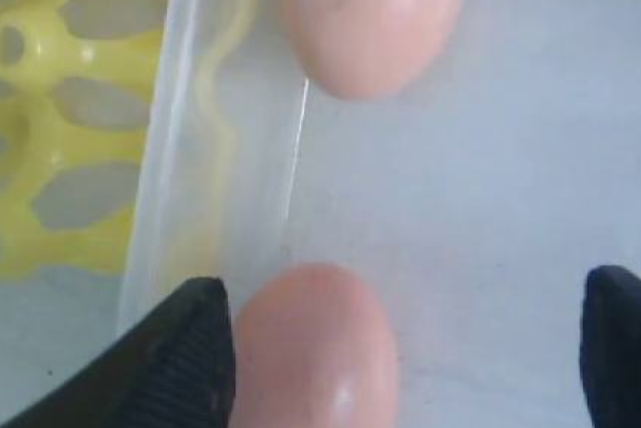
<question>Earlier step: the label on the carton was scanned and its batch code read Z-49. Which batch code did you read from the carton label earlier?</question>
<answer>Z-49</answer>
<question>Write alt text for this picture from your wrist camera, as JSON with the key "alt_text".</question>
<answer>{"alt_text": "Close-up from a gripper camera of two eggs in a translucent container, next to a yellow plastic piece with holes."}</answer>
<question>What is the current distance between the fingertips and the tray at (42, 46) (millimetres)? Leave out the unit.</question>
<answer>110</answer>
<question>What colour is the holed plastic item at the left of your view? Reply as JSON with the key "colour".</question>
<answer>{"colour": "yellow"}</answer>
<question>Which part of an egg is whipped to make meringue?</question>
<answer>The egg white</answer>
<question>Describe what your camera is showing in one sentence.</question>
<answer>Two brownish-pink eggs sit in a clear plastic container beside a yellow holed plastic item, with dark gripper fingers at the lower edges of the view.</answer>
